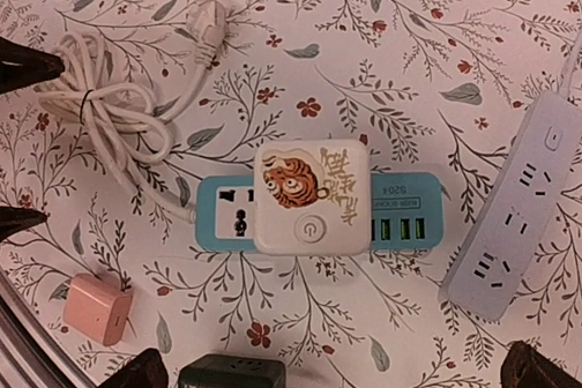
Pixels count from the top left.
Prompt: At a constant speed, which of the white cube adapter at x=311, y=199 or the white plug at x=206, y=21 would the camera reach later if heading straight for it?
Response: the white plug

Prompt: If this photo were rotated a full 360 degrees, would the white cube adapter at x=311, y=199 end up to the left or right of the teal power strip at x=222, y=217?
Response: right

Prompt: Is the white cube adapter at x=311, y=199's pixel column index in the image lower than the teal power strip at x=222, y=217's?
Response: no

